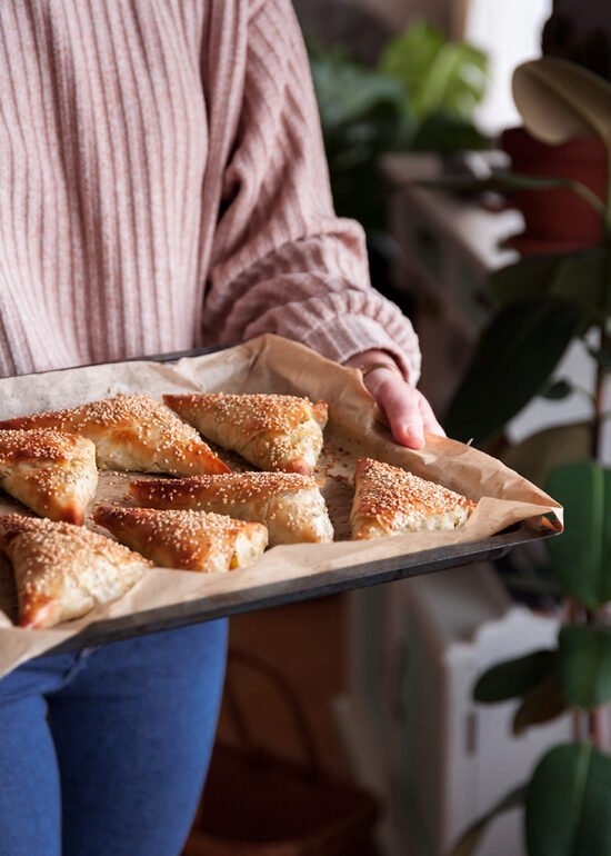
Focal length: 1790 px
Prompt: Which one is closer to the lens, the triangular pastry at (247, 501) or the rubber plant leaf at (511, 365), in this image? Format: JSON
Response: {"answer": "triangular pastry"}

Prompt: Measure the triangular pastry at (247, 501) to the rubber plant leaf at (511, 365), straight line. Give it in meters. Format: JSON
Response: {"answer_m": 0.519}

